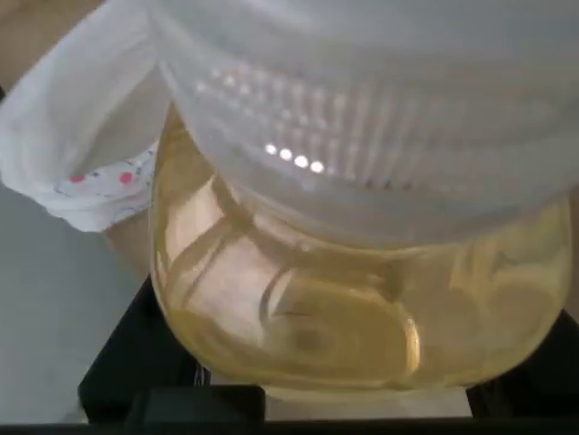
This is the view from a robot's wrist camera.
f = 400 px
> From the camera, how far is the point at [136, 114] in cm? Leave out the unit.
51
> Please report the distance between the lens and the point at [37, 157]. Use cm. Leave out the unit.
42
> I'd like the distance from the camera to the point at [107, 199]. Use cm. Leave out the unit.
39
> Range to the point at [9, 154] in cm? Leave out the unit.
39
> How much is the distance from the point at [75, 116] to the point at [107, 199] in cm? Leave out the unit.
13
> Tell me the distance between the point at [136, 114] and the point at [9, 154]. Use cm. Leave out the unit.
16
